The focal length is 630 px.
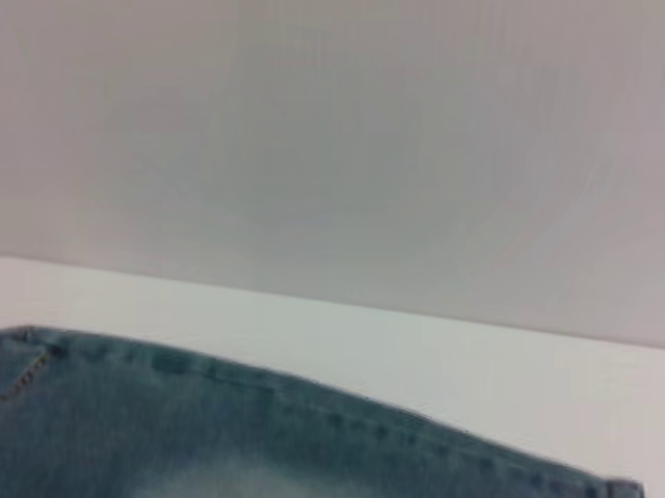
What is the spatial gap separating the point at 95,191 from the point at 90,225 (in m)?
0.036

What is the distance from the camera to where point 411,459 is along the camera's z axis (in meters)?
0.365

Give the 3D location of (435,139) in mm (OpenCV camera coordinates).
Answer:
(63, -72, 409)

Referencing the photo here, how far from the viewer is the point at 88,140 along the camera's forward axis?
0.458m

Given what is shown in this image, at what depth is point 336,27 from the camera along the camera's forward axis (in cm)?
37.9

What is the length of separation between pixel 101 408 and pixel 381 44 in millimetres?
284

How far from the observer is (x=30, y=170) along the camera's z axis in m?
0.482

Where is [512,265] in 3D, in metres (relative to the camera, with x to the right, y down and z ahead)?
(0.124, 0.010, 0.451)

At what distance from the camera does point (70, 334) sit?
0.454 metres

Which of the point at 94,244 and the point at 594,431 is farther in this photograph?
the point at 94,244

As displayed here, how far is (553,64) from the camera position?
1.199 feet

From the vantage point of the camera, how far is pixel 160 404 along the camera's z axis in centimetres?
40.0

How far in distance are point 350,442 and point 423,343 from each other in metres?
0.115

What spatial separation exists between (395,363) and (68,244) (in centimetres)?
28.8

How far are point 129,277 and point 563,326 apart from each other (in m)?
0.351

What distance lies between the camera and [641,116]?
0.366 m

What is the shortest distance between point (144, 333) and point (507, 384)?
26.4cm

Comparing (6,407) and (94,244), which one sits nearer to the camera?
(6,407)

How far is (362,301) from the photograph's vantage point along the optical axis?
0.505 meters

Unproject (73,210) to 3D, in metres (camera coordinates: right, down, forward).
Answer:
(-0.210, -0.032, 0.501)
